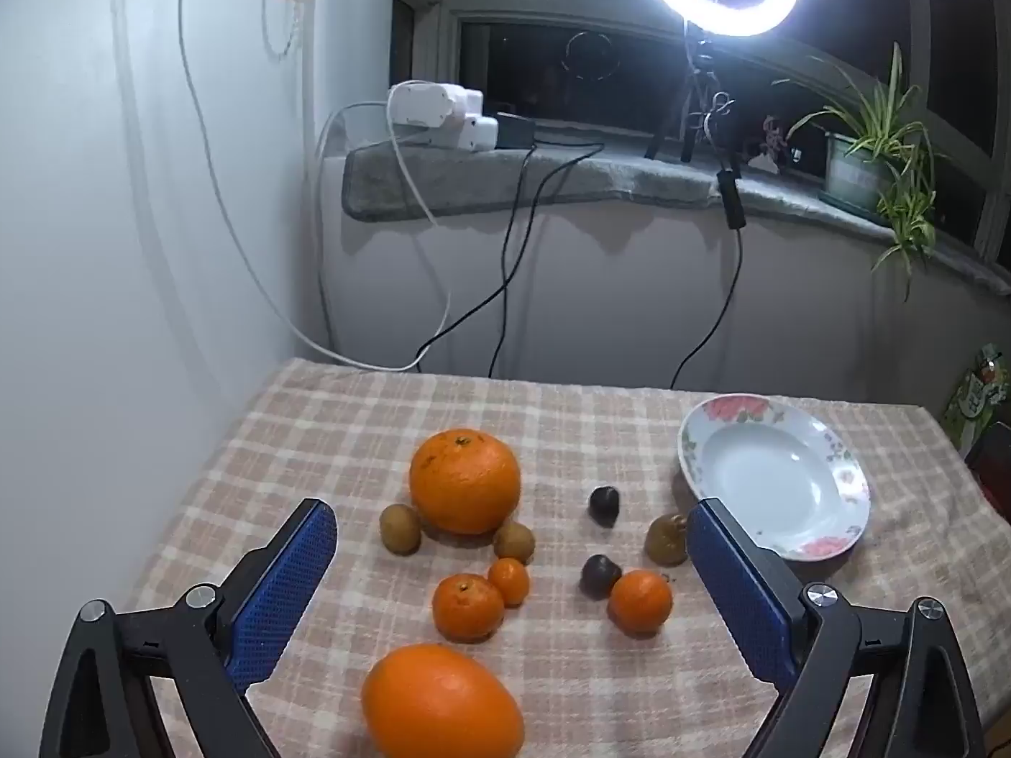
Q: open gripper how much for the big orange near x=465, y=480? In cm, please.
A: I'd say 7.1 centimetres.
Q: Which of the big orange near x=465, y=480 or the empty flowered plate is the shorter distance from the camera?
A: The big orange is nearer the lens.
Q: Depth reading at the smooth orange near x=441, y=712? In cm, please.
A: Approximately 13.7 centimetres.
Q: Tell me which of the checked tablecloth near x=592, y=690 and the tiny kumquat is more distant from the lens.
A: The tiny kumquat is further away.
